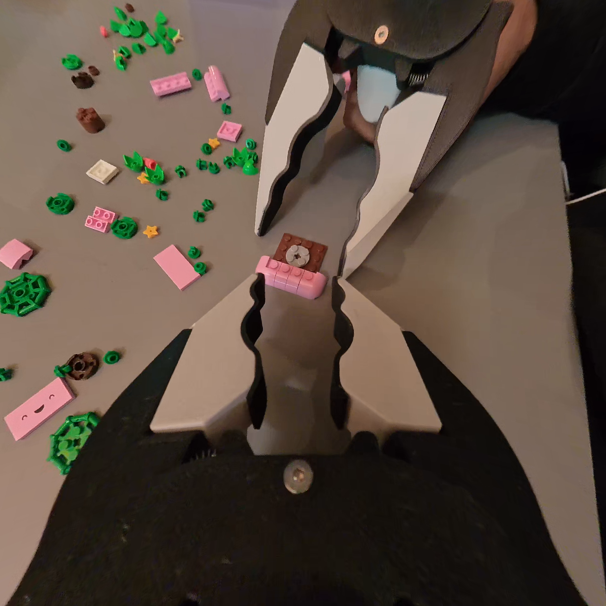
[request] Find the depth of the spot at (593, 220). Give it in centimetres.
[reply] 18.6
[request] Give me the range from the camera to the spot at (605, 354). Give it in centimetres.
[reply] 14.6
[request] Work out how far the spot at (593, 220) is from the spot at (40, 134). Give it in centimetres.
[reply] 43.9
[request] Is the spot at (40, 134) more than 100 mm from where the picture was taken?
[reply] Yes.
